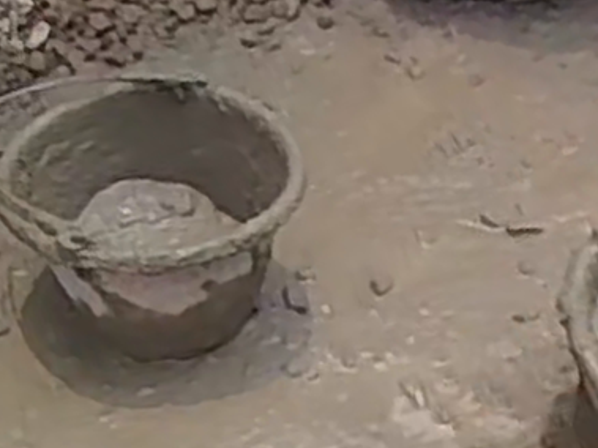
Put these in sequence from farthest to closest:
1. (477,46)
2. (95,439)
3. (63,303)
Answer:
1. (477,46)
2. (63,303)
3. (95,439)

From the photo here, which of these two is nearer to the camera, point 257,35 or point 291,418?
point 291,418

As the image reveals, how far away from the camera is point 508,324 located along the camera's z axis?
3.706 ft

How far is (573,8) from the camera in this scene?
1.531 metres

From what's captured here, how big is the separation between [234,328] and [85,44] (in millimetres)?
466

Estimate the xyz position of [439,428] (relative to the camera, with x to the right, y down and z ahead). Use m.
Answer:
(0.116, 0.170, 1.041)

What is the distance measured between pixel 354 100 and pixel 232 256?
1.541ft

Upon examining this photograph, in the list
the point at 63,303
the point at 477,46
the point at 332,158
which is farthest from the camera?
the point at 477,46

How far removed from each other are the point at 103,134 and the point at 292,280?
0.227 metres

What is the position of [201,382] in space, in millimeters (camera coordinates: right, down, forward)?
(-85, 138, 1066)

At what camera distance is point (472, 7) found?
1507mm

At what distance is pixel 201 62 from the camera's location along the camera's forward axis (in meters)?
1.437

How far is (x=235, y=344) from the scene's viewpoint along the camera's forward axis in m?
1.085

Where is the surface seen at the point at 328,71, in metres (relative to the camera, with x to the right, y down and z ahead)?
(0.035, -0.178, 1.437)

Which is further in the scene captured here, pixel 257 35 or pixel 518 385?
pixel 257 35

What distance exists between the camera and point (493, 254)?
1.209 meters

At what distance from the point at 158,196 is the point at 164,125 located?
0.077m

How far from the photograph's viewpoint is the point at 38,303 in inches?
44.16

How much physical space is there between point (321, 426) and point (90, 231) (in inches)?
11.34

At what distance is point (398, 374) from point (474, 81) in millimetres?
462

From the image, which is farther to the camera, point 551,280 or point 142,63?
point 142,63

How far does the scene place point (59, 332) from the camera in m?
1.099

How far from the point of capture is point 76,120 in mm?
1049
